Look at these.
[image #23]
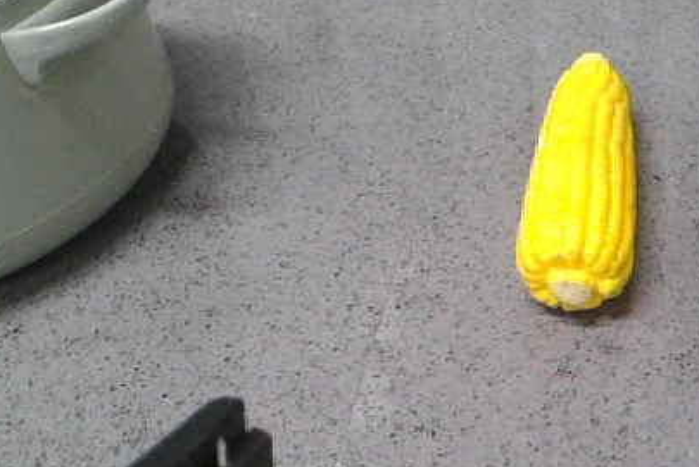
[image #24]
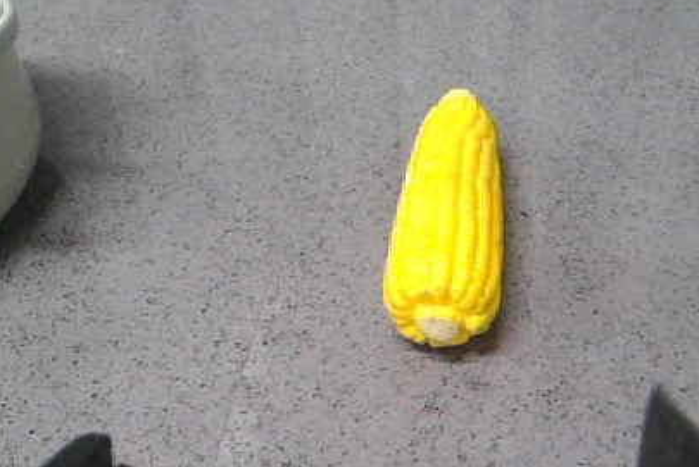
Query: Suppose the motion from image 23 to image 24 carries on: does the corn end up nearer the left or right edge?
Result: left
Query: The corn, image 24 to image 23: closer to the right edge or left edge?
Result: right edge
